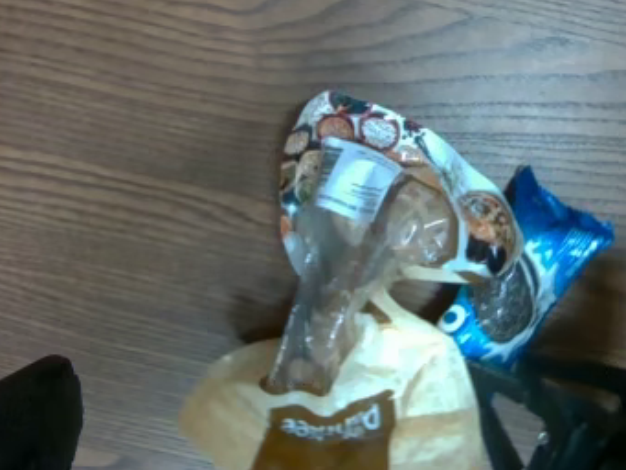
grip width for the white printed label located at x=357, y=179: 3.3 cm
the snack packet located at x=329, y=415 z-depth: 28.7 cm
